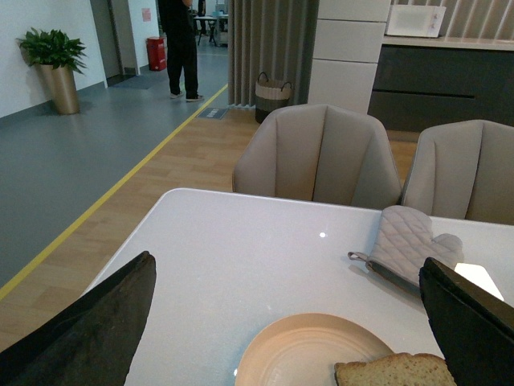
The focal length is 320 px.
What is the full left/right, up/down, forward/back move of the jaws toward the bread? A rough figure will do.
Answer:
right by 17 centimetres, down by 30 centimetres, forward by 15 centimetres
